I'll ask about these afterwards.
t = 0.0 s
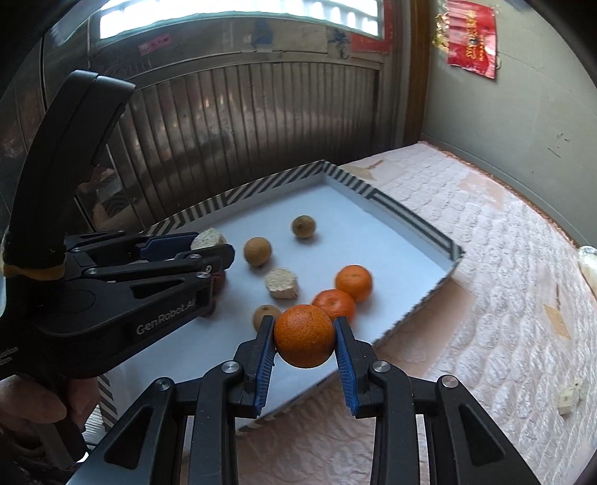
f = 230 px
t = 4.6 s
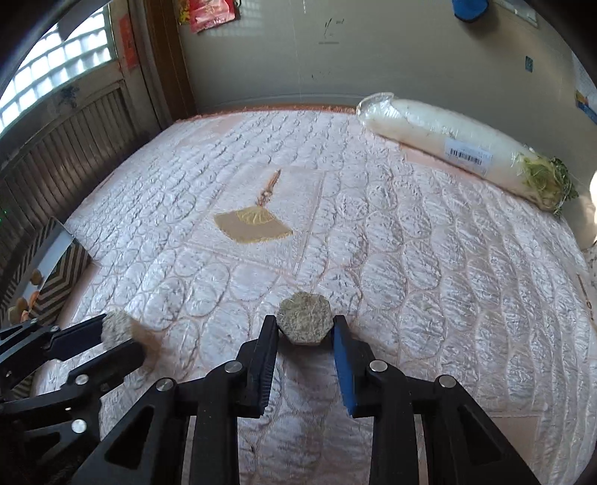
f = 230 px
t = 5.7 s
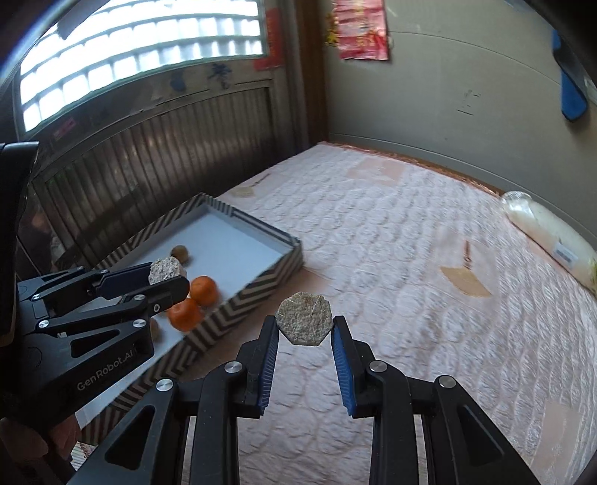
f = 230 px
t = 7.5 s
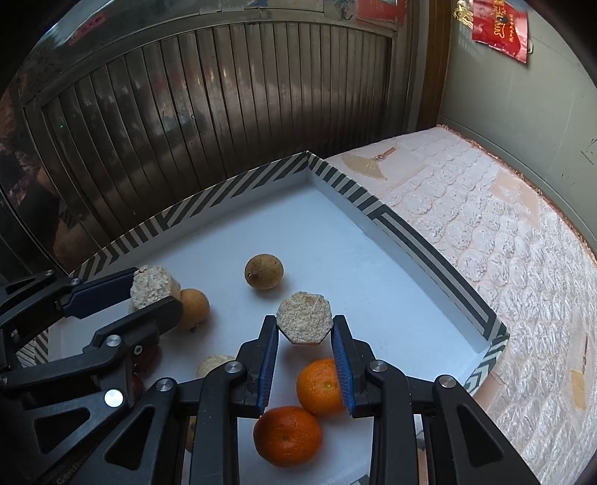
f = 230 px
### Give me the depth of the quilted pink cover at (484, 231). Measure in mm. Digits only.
185

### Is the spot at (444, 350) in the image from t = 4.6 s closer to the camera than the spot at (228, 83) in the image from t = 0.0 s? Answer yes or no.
Yes.

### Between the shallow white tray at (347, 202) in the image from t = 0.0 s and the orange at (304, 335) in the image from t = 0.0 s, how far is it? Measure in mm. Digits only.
225

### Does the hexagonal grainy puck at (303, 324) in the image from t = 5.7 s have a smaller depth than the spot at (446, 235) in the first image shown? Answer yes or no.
Yes.

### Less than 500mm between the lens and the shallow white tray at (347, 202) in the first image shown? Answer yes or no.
Yes.

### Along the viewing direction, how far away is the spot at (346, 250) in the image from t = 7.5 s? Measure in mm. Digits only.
173

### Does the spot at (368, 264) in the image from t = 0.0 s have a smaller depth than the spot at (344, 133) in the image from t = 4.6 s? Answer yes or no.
Yes.

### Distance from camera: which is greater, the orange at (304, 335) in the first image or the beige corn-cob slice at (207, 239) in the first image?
beige corn-cob slice

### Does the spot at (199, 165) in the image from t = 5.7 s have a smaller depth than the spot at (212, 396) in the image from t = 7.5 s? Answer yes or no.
No.

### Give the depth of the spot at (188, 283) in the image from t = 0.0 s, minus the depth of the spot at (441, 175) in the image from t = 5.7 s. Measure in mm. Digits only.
-321

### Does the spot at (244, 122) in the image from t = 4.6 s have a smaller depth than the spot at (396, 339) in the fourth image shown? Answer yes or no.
No.

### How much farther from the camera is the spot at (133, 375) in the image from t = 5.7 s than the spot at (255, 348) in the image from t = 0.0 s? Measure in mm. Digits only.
79

